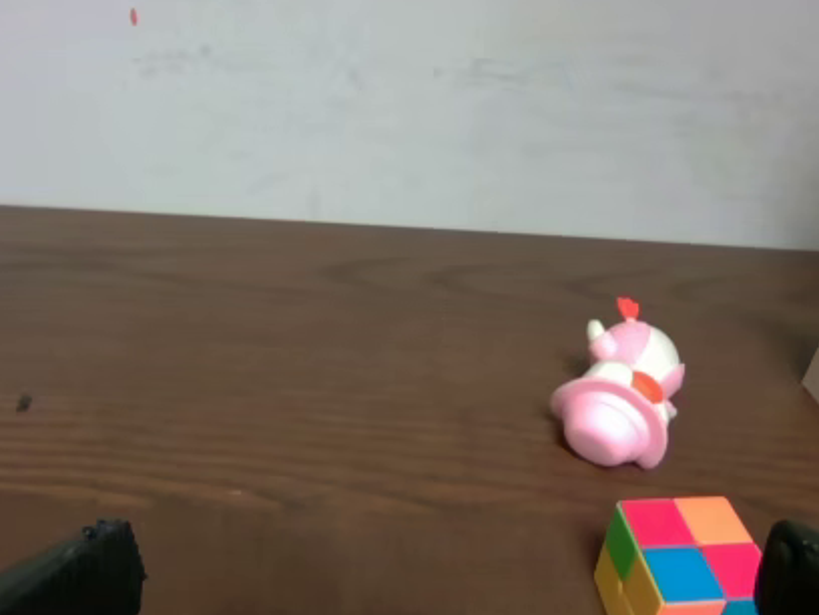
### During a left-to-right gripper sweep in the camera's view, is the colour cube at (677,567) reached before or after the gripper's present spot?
after

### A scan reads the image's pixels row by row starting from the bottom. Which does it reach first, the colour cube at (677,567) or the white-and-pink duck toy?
the colour cube

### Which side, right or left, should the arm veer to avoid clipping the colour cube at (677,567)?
left

